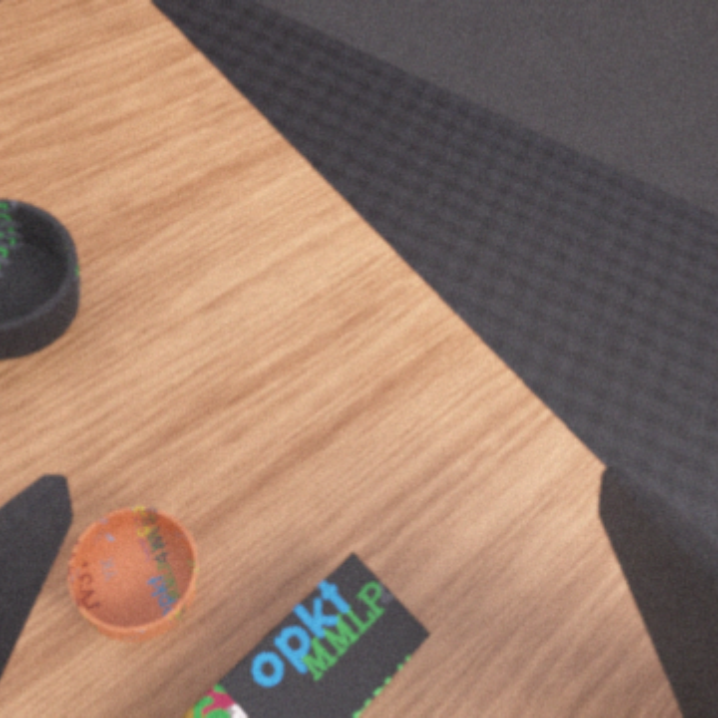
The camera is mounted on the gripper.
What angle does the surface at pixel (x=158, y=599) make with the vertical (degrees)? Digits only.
90

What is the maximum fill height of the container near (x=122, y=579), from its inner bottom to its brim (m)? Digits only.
0.013

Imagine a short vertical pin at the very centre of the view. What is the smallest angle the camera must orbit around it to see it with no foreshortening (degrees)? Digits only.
59

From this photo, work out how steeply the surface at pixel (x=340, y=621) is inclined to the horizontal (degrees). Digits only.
0

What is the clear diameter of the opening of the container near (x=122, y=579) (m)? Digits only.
0.032

